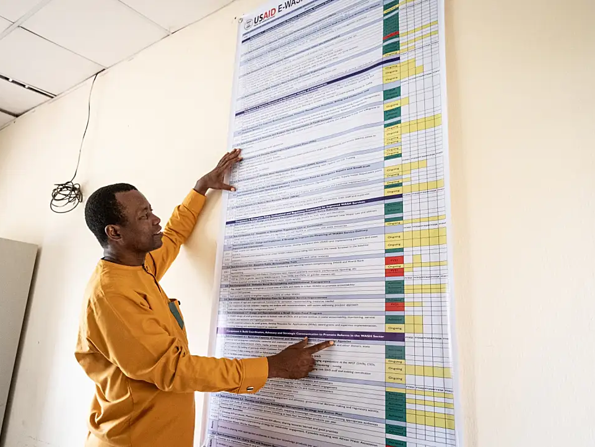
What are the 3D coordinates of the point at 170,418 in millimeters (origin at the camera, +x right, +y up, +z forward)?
(-357, -547, 1240)

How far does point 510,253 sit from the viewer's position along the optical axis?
103cm

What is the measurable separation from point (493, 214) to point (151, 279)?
1012mm

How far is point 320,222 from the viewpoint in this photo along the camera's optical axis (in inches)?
53.7

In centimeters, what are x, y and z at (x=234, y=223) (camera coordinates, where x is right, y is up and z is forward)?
(-23, 0, 159)

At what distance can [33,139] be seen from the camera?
3.02m

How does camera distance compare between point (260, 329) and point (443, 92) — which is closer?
point (443, 92)

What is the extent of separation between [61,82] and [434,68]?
2435 millimetres

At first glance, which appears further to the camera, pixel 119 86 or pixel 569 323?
pixel 119 86

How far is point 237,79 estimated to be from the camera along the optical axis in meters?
1.77

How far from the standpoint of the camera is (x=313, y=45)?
1556mm

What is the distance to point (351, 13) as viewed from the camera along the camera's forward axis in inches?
58.1

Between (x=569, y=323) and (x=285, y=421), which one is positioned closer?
(x=569, y=323)

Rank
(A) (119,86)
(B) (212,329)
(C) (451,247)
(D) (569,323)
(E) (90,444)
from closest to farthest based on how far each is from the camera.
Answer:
(D) (569,323)
(C) (451,247)
(E) (90,444)
(B) (212,329)
(A) (119,86)

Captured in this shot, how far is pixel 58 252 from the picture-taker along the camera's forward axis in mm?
2474

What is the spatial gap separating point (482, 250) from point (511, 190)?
0.52 feet

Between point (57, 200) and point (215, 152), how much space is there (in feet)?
4.36

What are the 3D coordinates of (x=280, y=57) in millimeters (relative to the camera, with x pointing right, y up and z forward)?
(-65, 620, 1654)

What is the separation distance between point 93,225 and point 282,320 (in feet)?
2.22

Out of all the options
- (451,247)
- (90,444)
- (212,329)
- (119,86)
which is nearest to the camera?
(451,247)

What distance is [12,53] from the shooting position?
2439 millimetres

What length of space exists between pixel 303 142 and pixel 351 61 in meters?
0.30

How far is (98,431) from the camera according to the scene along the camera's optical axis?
4.16ft
